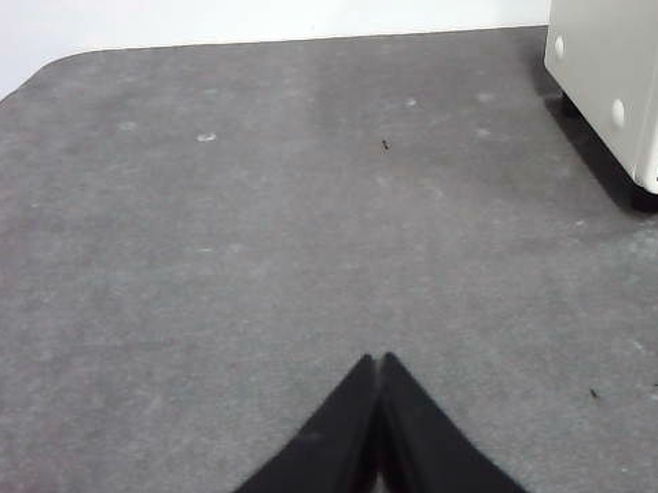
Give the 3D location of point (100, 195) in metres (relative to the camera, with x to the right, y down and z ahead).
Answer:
(-0.153, -0.035, 0.437)

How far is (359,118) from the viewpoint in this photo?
0.510 m

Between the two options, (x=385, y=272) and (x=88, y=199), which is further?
(x=88, y=199)

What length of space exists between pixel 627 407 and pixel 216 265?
222 millimetres

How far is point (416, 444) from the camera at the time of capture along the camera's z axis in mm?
85

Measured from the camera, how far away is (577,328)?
293mm

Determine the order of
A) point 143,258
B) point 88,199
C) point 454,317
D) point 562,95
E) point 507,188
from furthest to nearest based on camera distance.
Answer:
1. point 562,95
2. point 88,199
3. point 507,188
4. point 143,258
5. point 454,317

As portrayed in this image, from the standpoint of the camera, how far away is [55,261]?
37.7cm

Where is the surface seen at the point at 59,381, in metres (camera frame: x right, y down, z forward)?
(-0.121, 0.061, 0.298)

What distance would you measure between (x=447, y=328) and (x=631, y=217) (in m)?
0.149

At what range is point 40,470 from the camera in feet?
0.851

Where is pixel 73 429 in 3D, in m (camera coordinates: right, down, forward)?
(-0.106, 0.076, 0.275)

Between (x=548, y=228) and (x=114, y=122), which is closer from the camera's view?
(x=548, y=228)

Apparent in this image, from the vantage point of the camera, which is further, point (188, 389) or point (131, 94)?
point (131, 94)

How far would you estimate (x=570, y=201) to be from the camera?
0.384 metres

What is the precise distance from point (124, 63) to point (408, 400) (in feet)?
2.112

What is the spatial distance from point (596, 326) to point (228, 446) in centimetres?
17.7

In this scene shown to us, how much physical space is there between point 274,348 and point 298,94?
1.060 ft

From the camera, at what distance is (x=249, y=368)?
0.960ft

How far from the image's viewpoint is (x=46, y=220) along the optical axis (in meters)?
0.416

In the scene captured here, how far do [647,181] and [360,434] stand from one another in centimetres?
29.9

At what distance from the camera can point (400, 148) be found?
460 mm

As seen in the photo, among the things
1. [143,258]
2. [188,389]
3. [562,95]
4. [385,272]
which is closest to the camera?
[188,389]
